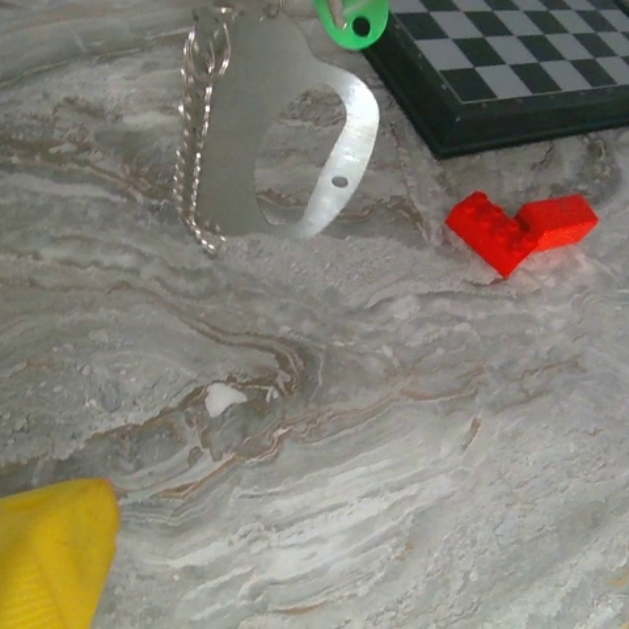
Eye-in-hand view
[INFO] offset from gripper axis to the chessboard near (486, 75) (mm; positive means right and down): (97, -68)
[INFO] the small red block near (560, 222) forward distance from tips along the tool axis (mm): 312
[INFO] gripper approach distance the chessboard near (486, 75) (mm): 418
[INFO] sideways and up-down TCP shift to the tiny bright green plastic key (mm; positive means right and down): (-5, -83)
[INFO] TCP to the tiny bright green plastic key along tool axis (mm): 121
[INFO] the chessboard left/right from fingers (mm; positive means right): 97
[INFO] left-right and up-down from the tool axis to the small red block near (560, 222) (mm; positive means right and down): (141, 31)
